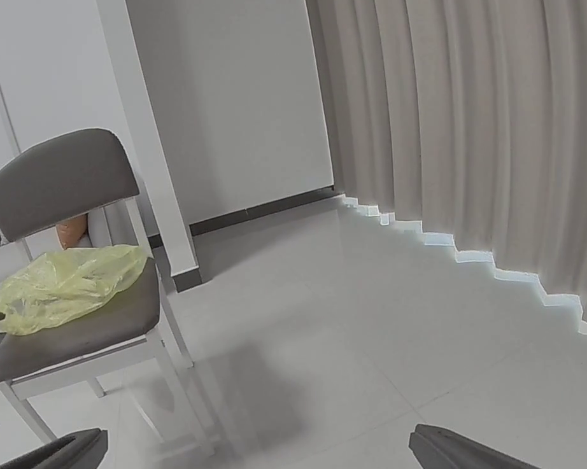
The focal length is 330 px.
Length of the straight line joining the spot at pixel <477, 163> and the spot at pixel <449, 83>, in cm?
36.3 cm.
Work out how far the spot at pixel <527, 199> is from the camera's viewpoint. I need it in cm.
105.2 cm.
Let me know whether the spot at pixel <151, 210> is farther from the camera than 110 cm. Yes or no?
Yes.
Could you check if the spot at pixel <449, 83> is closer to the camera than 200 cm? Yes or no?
Yes.
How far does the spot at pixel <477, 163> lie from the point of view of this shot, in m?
1.240 m.
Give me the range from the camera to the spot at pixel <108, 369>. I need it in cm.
53.9 cm.
